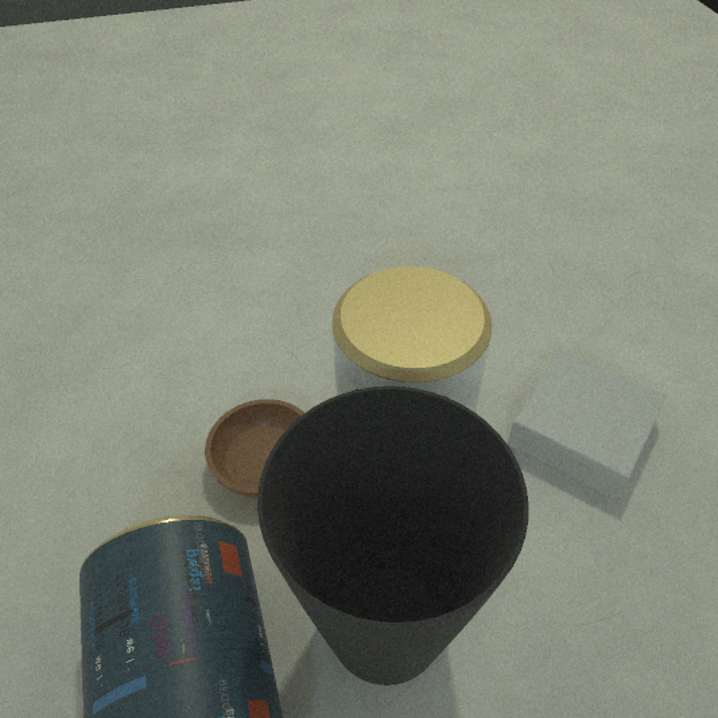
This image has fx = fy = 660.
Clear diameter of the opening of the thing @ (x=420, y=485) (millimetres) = 88 mm
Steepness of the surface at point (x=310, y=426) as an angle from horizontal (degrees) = 83°
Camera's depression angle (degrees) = 49°
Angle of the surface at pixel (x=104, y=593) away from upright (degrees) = 57°
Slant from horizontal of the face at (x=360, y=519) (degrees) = 82°
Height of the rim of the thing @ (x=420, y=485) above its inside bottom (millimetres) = 123 mm
